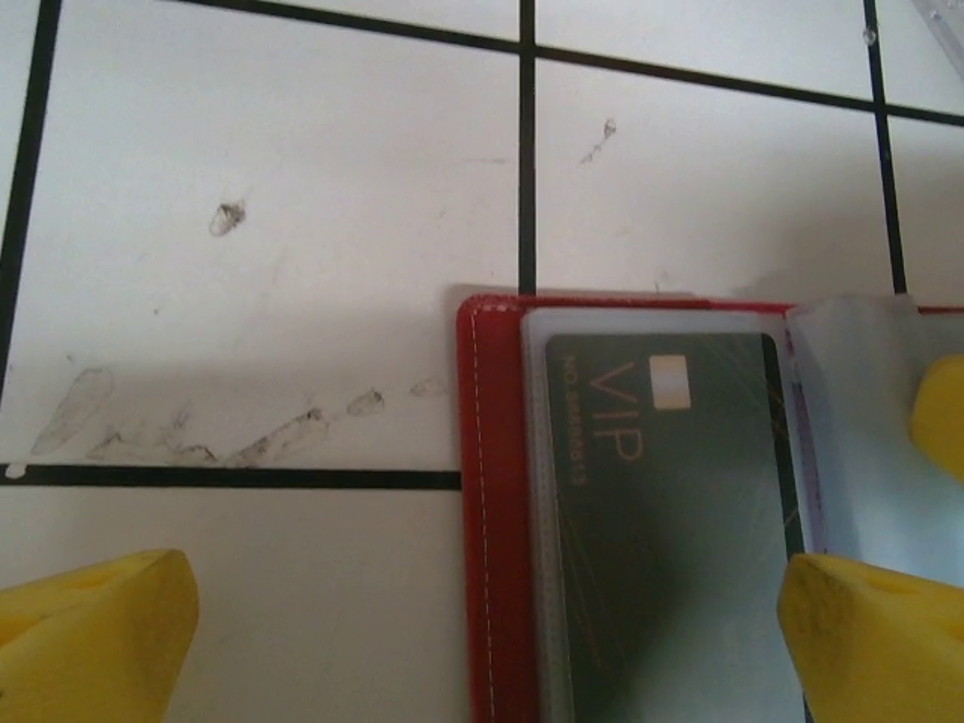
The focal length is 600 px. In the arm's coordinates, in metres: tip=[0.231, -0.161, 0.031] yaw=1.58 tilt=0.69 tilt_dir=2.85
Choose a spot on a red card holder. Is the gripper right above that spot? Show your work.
Red card holder: pixel (503, 681)
Going straight down, the gripper lands at: (457, 561)
Offset right in the picture: about 0.009 m
Offset up in the picture: about -0.022 m
Picture right, in the arm's axes = (cos(yaw), sin(yaw)) = (cos(1.58), sin(1.58)) = (-0.009, 1.000)
Picture up, in the arm's axes = (-sin(yaw), cos(yaw)) = (-1.000, -0.009)
Move = offset right * picture right + offset up * picture up = 0.009 * (-0.009, 1.000) + (-0.022) * (-1.000, -0.009) = (0.022, 0.009) m
New position = tip + move = (0.231, -0.161) + (0.022, 0.009) = (0.253, -0.152) m
Length of the move = sqrt(0.022^2 + 0.009^2) = 0.024 m
Lined up (within 0.02 m)? 0.024 >= 0.02, so no
